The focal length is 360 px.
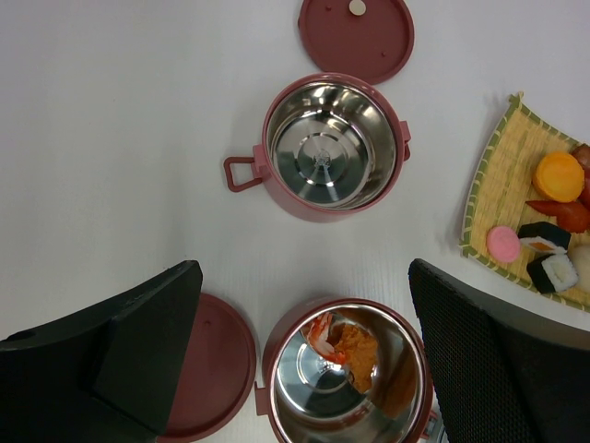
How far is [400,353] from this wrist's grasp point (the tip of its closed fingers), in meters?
0.235

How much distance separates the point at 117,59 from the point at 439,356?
1.415 ft

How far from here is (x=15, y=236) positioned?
13.90 inches

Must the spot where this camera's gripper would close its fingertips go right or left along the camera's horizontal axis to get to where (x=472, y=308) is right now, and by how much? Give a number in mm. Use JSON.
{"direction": "right", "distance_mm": 44}

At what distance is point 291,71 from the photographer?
42.4cm

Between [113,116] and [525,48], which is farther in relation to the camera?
[525,48]

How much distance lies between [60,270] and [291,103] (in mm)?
287

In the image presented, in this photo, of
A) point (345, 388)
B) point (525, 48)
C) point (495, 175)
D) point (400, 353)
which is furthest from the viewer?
point (525, 48)

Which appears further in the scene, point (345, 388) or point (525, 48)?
point (525, 48)

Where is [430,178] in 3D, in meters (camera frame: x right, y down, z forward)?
(0.158, -0.053, 0.436)

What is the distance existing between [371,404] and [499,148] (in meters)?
0.338

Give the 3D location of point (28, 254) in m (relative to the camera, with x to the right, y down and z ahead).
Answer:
(-0.269, 0.032, 0.353)

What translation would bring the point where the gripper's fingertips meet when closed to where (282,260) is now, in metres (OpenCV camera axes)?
(-0.020, 0.023, 0.244)

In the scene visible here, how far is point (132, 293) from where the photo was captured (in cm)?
10.6

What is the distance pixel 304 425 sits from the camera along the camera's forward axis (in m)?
0.342

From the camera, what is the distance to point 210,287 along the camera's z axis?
37.7 cm

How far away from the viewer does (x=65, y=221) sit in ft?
1.190

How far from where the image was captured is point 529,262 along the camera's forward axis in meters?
0.435

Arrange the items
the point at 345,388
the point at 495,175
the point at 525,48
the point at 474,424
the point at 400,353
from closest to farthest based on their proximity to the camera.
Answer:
the point at 474,424, the point at 400,353, the point at 345,388, the point at 495,175, the point at 525,48

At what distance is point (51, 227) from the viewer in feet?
1.180

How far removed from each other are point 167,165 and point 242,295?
161mm

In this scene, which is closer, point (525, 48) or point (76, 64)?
point (76, 64)

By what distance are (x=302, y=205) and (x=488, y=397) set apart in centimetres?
27.5

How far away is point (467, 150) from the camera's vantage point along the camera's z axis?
0.450 meters

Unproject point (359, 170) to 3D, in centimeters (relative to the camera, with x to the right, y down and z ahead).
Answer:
(6.9, -5.9, 41.0)

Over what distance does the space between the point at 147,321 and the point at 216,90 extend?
35.6 centimetres

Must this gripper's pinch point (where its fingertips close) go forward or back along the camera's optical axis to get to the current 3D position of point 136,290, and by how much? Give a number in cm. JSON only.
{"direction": "back", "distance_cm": 4.1}
